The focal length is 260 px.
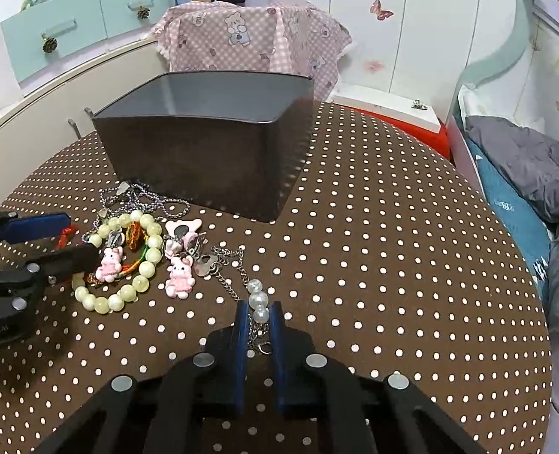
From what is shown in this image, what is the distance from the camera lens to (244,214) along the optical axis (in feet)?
0.55

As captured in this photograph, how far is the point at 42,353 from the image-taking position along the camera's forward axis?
0.09 metres

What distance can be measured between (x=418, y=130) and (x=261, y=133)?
1.24 m

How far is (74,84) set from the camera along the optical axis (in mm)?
511

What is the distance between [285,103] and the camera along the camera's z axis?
0.14m

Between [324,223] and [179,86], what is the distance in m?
0.15

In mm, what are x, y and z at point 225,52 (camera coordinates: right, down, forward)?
(-172, -616, 772)

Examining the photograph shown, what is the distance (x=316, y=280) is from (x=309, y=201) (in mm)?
61

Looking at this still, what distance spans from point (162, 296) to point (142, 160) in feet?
0.31

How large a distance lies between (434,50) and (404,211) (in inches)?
57.25

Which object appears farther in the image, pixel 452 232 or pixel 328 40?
pixel 328 40

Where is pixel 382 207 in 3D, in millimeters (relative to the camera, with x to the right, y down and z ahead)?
(73, -15, 178)

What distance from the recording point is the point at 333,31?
970 mm

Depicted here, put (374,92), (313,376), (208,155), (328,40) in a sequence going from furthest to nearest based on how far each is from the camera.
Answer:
(374,92)
(328,40)
(208,155)
(313,376)

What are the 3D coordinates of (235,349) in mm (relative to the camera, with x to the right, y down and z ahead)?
(-13, 38, 75)

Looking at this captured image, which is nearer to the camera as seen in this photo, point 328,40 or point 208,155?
point 208,155

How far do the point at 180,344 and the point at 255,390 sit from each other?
0.04 metres

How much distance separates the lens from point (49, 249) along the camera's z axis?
5.75 inches

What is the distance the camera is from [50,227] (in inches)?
5.37

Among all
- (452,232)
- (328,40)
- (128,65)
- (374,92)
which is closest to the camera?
(452,232)

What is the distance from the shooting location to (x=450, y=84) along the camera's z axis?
1.08m

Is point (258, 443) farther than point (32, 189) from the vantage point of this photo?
No

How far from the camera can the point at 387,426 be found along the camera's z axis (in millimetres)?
47
